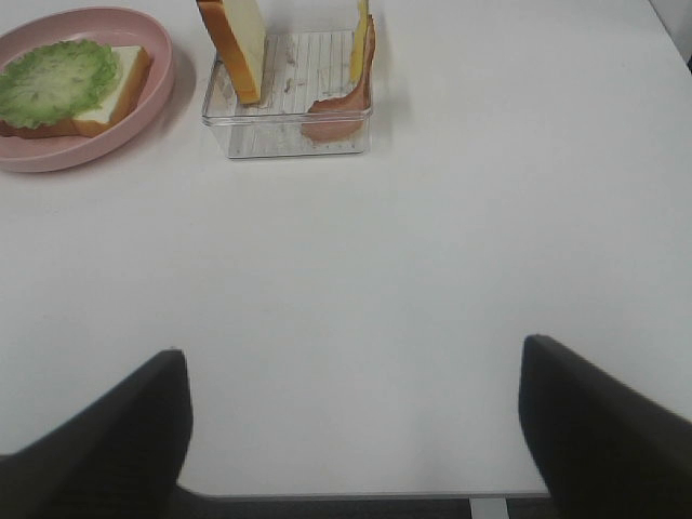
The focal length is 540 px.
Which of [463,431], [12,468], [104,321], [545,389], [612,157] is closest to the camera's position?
[12,468]

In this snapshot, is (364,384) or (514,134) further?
(514,134)

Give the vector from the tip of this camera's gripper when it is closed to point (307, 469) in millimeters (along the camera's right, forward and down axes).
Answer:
(-22, 190, 99)

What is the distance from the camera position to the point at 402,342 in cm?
34.9

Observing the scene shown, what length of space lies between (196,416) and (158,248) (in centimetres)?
13.5

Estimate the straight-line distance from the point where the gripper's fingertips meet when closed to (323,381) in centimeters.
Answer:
22.5

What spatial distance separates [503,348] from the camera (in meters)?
0.342

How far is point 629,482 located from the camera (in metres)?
0.079

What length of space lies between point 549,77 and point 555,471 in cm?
44.6

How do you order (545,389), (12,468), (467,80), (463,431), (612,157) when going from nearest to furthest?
(12,468) → (545,389) → (463,431) → (612,157) → (467,80)

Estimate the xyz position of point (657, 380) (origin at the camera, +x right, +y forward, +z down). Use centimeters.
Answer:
(18.6, 32.5, 8.3)

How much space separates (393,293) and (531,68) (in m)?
0.264

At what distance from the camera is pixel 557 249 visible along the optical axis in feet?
1.251

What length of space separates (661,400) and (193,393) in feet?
0.920

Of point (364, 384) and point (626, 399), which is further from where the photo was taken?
point (364, 384)

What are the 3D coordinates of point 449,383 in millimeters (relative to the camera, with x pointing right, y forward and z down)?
(64, 332, 88)

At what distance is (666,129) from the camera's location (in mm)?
439

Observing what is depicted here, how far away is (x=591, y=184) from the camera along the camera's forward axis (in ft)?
1.352

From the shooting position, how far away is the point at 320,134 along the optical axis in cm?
43.0

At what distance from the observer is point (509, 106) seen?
1.531 feet

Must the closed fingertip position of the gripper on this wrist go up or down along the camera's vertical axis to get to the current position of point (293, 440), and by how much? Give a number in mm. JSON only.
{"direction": "down", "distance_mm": 86}

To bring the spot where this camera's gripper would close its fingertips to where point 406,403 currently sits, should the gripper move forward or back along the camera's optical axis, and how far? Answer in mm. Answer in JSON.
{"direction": "forward", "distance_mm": 206}

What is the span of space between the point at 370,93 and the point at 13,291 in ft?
0.981

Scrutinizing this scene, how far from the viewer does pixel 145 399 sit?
9.6 centimetres

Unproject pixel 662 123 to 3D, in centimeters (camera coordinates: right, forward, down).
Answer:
(25.7, 44.3, -9.5)

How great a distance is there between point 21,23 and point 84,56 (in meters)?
0.169
